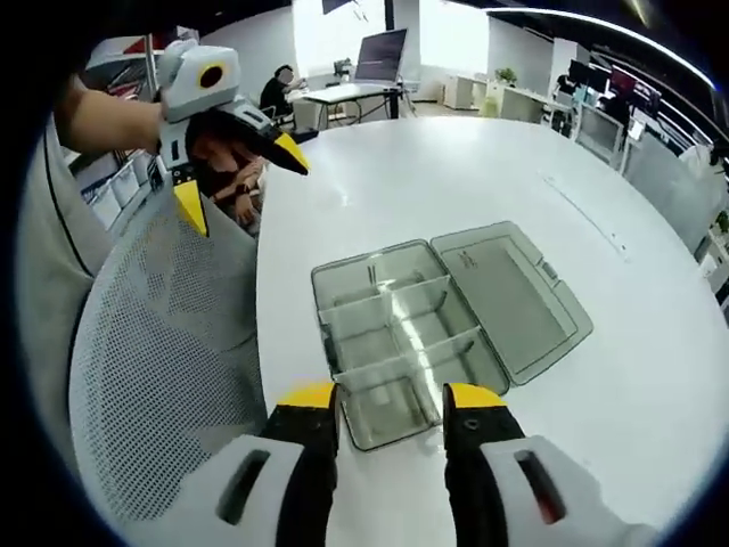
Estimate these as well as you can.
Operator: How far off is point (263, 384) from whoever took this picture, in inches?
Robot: I'd estimate 7.7in.
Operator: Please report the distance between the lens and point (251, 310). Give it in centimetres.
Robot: Maybe 27.4cm.
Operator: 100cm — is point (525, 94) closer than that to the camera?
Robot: No.
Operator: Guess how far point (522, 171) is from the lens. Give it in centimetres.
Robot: Around 43.4cm.
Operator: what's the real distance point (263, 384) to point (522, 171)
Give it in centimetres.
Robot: Approximately 59.6cm.
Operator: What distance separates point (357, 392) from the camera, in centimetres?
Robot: Roughly 19.0cm from the viewpoint.
